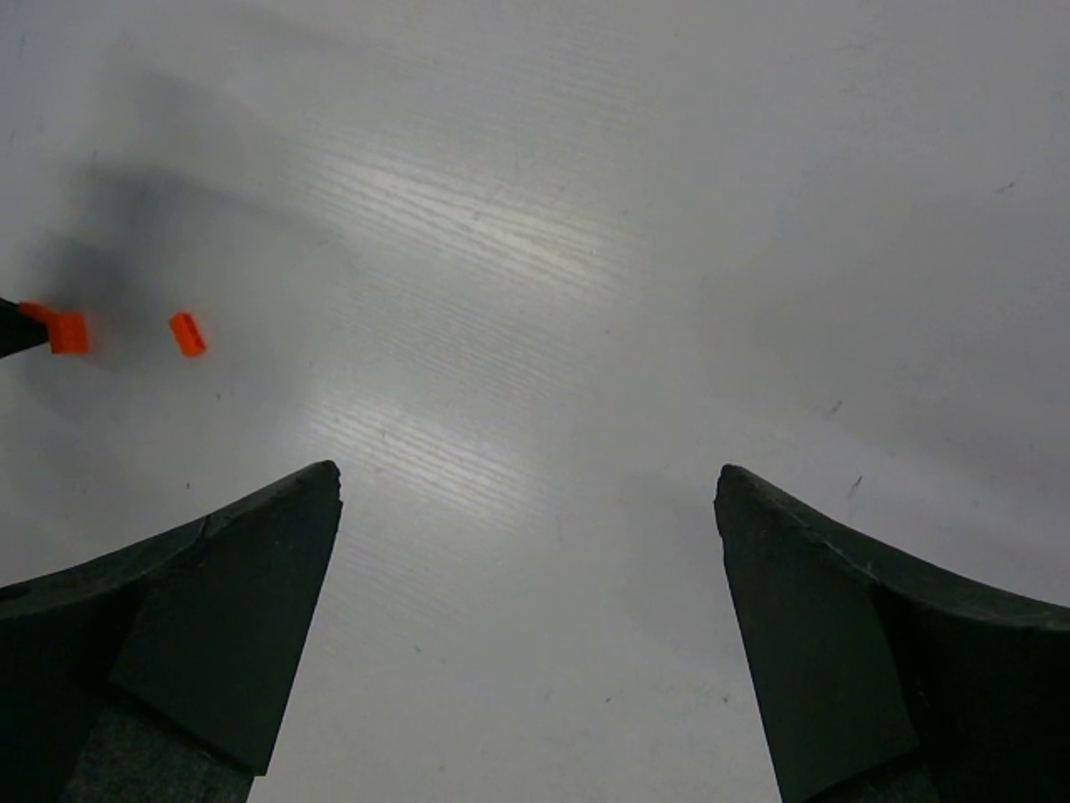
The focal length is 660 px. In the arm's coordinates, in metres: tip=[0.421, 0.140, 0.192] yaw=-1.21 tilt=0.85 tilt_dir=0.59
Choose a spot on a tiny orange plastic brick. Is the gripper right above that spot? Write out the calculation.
Tiny orange plastic brick: at (188, 333)
Where the gripper would land: (631, 417)
Offset right in the picture ≈ -0.252 m
Offset up in the picture ≈ 0.042 m
Picture right, in the arm's axes = (cos(yaw), sin(yaw)) = (cos(-1.21), sin(-1.21)) = (0.353, -0.936)
Picture up, in the arm's axes = (-sin(yaw), cos(yaw)) = (0.936, 0.353)
Move = offset right × picture right + offset up × picture up = -0.252 × (0.353, -0.936) + 0.042 × (0.936, 0.353) = (-0.050, 0.251) m
Target = tip + move = (0.421, 0.140) + (-0.050, 0.251) = (0.371, 0.391) m
Distance to move = √((-0.050)² + 0.251²) = 0.256 m
Lined up (within 0.02 m)? 0.256 ≥ 0.02, so no
